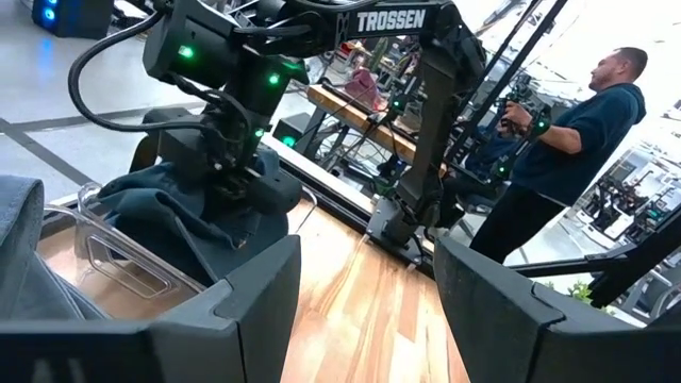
point (375, 323) camera depth = 511 mm
real distance point (368, 230) to point (186, 185) = 409 mm
true distance point (304, 172) to point (580, 313) = 755 mm
point-to-point distance point (103, 196)–point (375, 323) = 384 mm
range to point (302, 300) = 479 mm
